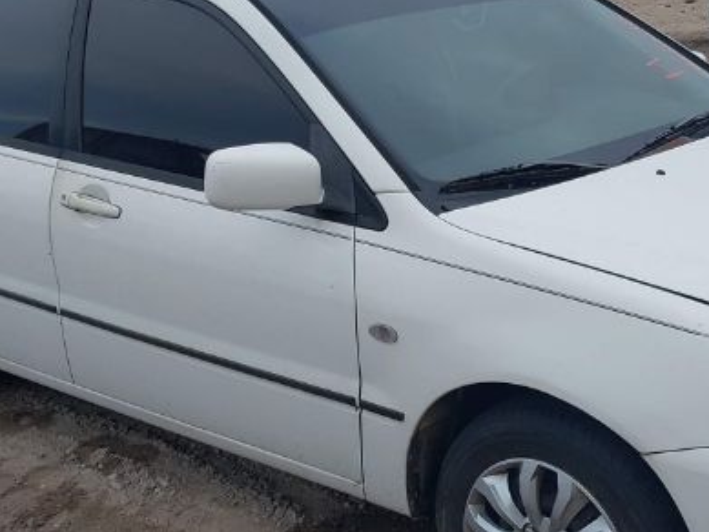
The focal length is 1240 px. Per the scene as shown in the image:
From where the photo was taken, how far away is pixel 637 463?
2.60 metres

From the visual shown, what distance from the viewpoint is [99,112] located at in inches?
150

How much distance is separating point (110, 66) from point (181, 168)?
20.0 inches

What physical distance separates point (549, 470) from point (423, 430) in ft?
1.21

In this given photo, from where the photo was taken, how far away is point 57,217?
3.83 meters

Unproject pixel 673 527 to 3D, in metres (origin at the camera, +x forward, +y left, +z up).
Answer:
(2.57, -0.67, -0.55)

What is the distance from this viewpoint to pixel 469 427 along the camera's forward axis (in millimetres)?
2931

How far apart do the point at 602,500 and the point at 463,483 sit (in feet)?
1.35

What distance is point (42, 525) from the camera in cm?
397

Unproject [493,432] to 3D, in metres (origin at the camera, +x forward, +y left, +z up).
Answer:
(2.83, -0.32, -0.38)

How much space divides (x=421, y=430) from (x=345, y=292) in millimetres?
384

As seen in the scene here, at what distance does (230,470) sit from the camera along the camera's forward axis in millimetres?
4195

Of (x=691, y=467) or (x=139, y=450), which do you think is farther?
(x=139, y=450)

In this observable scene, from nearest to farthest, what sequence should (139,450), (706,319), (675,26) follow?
(706,319), (139,450), (675,26)

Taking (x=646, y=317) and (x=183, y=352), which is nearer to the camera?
(x=646, y=317)

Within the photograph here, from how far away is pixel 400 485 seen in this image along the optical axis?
123 inches

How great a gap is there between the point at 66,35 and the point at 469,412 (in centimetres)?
186

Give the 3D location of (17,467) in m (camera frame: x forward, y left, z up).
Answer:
(4.39, 1.15, -0.69)

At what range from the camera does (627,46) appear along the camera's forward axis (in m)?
3.91

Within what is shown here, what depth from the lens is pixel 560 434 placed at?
8.82 ft

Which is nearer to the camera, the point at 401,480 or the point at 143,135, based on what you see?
the point at 401,480

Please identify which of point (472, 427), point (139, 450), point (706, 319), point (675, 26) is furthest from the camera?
point (675, 26)

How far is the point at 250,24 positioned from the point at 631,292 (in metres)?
1.40
